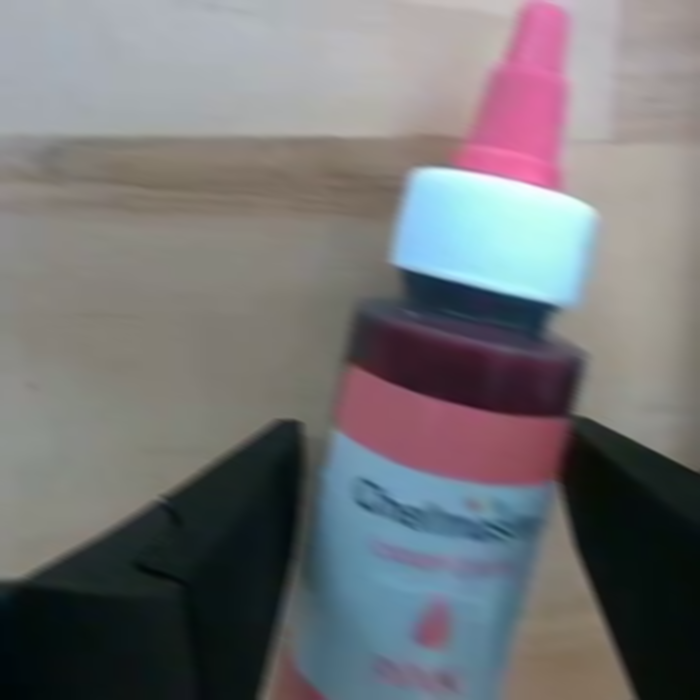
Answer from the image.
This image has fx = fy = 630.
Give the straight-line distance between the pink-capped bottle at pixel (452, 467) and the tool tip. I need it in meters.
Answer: The distance separating the pink-capped bottle at pixel (452, 467) from the fingertips is 0.023 m.
